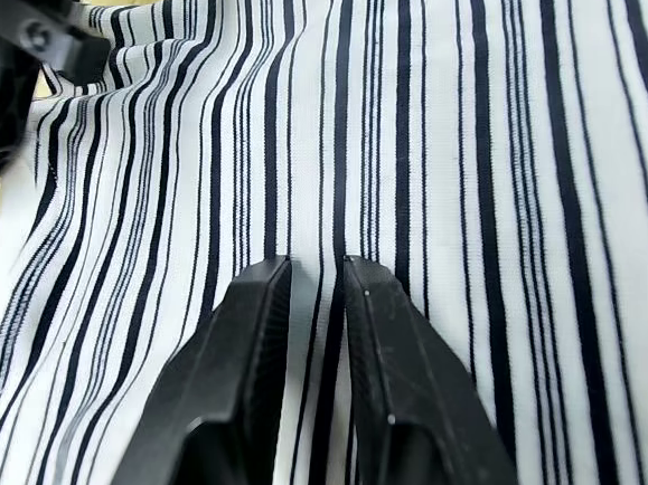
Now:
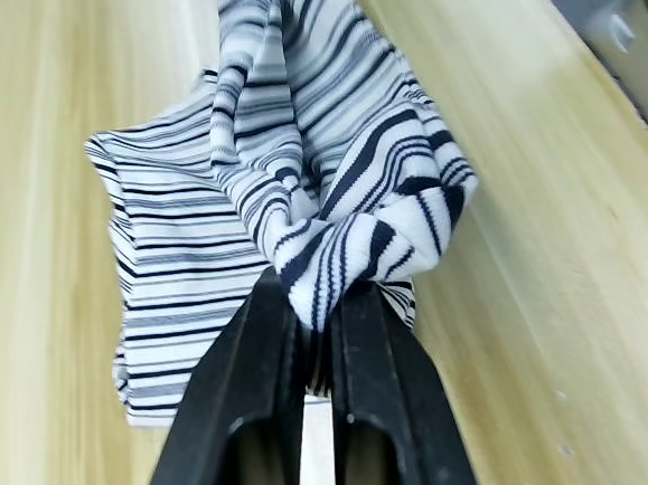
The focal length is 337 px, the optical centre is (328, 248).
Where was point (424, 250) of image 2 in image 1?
moved
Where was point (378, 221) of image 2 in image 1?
moved
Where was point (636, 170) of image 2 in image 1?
out of view
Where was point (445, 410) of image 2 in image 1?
on the gripper
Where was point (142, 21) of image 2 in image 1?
out of view
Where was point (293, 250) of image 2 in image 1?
moved
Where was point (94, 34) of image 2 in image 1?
out of view
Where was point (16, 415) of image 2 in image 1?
out of view
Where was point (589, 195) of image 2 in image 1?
out of view
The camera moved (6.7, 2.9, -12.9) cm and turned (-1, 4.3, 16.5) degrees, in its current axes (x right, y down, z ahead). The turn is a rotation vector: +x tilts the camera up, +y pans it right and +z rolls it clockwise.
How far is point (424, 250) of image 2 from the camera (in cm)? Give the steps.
Same point in image 1: it moved, so can't triangulate
Estimated depth ≈ 7.8 cm
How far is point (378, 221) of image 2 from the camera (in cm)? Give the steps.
Same point in image 1: it moved, so can't triangulate
Estimated depth ≈ 7.8 cm
